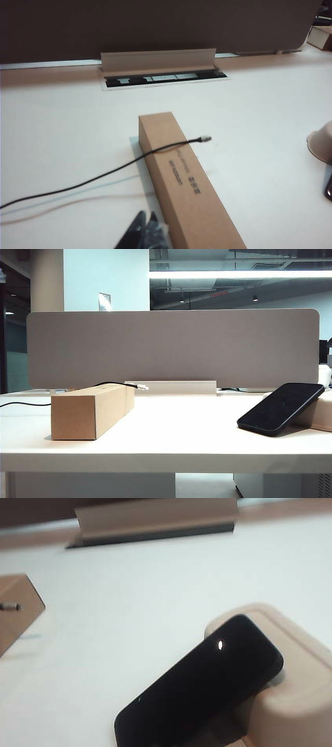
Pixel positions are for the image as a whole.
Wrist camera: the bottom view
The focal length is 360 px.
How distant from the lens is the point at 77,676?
0.435 meters

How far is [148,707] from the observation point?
32.4 cm

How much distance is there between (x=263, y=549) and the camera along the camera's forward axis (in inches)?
22.77

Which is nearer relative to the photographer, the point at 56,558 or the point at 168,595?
the point at 168,595

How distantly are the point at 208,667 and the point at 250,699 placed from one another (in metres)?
0.043

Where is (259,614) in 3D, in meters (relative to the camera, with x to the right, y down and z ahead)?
(0.097, -0.008, 0.359)

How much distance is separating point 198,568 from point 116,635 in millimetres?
186

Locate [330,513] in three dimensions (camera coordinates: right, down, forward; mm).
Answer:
(297, -198, 625)

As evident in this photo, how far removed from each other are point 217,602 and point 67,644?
211 mm

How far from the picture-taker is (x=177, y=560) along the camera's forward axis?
2.044ft

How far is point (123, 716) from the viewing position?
34.2cm

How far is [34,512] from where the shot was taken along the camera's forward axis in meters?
0.899

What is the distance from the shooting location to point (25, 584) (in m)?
0.559

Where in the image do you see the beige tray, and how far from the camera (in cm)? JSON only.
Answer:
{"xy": [320, 709], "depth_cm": 25.2}

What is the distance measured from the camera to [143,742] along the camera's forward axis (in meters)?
0.303

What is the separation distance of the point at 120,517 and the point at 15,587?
0.338m

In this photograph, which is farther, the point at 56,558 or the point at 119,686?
the point at 56,558
